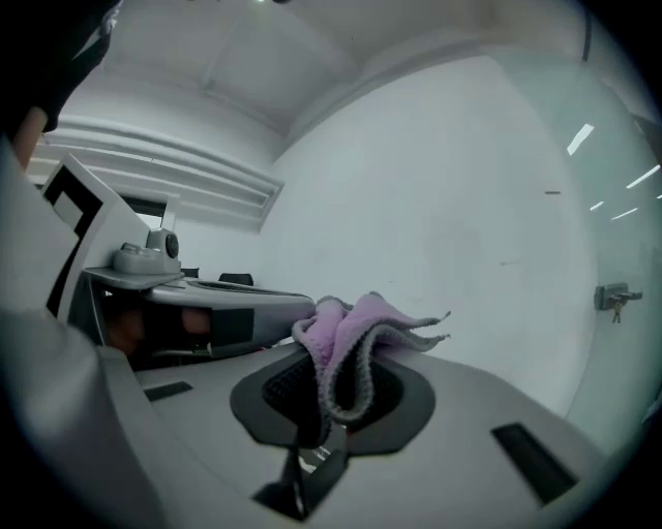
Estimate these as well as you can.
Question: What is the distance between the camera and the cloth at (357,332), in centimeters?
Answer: 7.9 cm

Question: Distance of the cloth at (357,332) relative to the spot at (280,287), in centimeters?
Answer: 136.4 cm

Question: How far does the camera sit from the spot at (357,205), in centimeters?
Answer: 89.7 cm

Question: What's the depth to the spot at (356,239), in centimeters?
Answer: 88.6 cm

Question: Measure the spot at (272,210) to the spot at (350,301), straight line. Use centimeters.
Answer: 130.9 cm

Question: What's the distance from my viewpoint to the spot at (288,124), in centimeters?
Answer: 191.8 cm

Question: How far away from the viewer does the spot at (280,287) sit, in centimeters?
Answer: 134.0 cm

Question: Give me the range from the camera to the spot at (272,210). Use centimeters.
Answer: 158.5 cm

